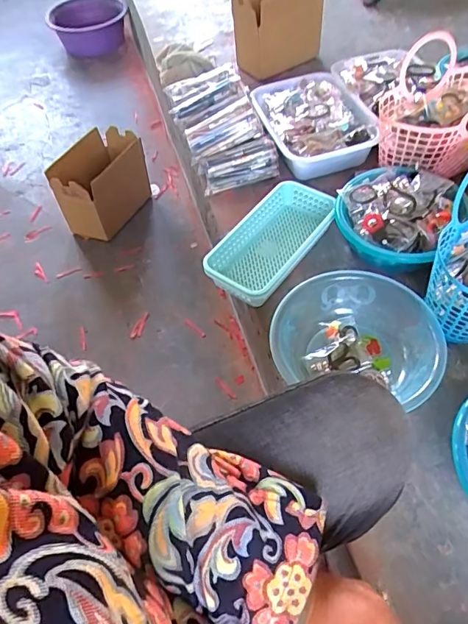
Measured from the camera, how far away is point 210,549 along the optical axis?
0.993 feet

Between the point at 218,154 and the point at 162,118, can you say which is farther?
the point at 162,118

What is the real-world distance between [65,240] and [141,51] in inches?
29.72

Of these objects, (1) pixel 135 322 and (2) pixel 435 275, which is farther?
(1) pixel 135 322

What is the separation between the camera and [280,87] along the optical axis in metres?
1.02

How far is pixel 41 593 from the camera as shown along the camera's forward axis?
0.17m

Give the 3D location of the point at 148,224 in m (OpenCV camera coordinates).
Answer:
(-0.218, -0.224, 1.172)

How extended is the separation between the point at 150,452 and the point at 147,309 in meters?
0.72

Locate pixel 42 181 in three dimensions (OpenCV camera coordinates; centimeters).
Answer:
(-53.8, -36.7, 129.1)

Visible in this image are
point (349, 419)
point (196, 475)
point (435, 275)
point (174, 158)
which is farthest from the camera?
point (174, 158)

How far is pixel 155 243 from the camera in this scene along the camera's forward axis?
3.682ft

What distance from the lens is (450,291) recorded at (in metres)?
0.65

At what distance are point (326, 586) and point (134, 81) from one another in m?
1.57

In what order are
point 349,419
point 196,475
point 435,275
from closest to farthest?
point 196,475 → point 349,419 → point 435,275

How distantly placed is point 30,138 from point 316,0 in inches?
35.39

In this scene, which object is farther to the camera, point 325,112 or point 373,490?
point 325,112

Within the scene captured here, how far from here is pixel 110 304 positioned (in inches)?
41.04

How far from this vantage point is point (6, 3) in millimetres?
1854

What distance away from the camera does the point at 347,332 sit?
725 millimetres

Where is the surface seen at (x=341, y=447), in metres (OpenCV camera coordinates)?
(0.090, 0.113, 0.382)

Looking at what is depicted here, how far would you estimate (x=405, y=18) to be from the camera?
4.409ft

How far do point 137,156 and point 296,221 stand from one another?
1.390 feet

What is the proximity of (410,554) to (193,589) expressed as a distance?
0.38 m
